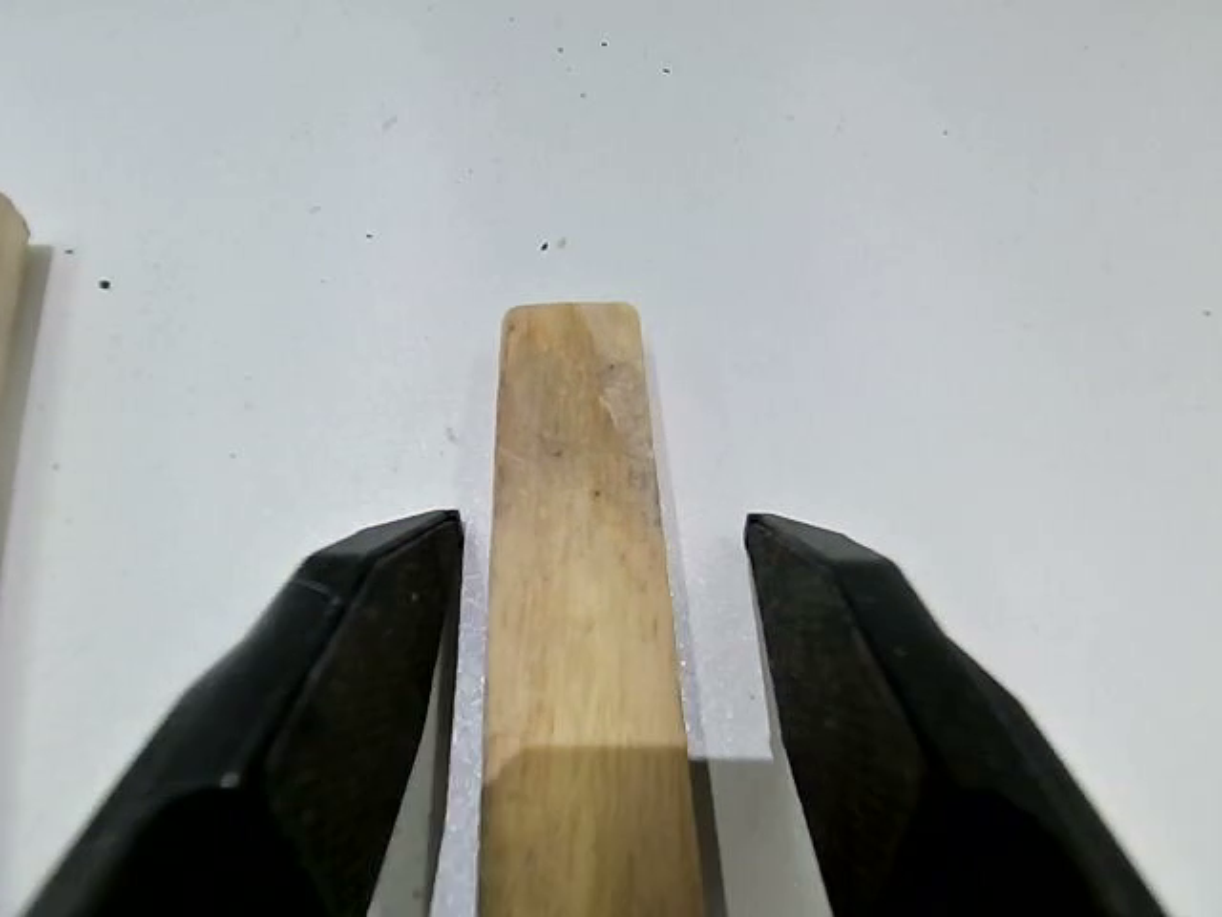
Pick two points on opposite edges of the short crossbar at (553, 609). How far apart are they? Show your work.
Actual size ≈ 2.7 cm
Edge pixels: (489, 609), (673, 609)
Apparent size = 673 - 489 = 184 px
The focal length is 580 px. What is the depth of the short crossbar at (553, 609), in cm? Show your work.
Distance from the camera = focal length × actual size / apparent size = 580 × 2.7 / 184 = 8.5 cm
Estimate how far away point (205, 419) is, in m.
0.114
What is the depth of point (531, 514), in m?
0.092
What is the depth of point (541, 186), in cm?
14.3
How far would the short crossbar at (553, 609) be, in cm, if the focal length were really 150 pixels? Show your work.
Distance from the camera = focal length × actual size / apparent size = 150 × 2.7 / 184 = 2.2 cm
